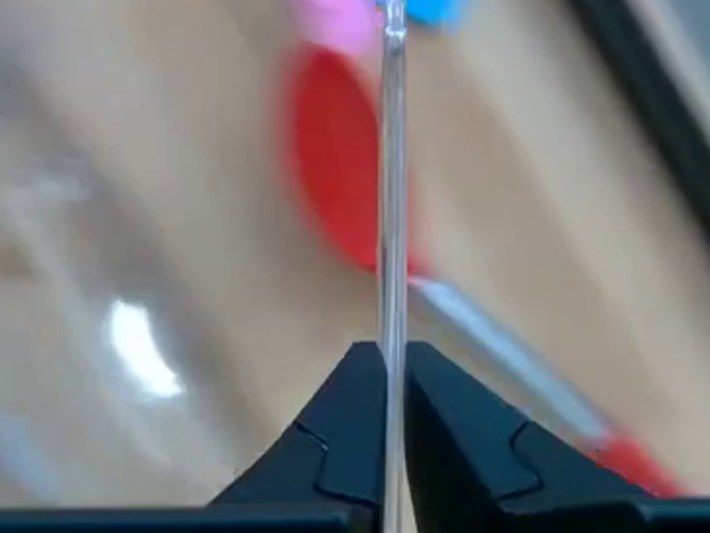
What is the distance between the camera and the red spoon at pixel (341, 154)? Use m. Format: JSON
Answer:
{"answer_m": 0.26}
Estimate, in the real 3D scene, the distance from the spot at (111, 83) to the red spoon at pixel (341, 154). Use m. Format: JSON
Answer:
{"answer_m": 0.11}
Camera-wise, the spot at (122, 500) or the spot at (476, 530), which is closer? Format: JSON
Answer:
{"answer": "spot at (476, 530)"}
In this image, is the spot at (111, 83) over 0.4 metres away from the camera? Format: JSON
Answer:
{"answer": false}
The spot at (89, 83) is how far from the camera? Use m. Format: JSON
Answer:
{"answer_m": 0.29}
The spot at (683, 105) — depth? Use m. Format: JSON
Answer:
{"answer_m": 0.29}
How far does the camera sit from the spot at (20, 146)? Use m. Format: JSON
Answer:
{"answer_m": 0.28}
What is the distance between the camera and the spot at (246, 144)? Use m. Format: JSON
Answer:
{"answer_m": 0.29}
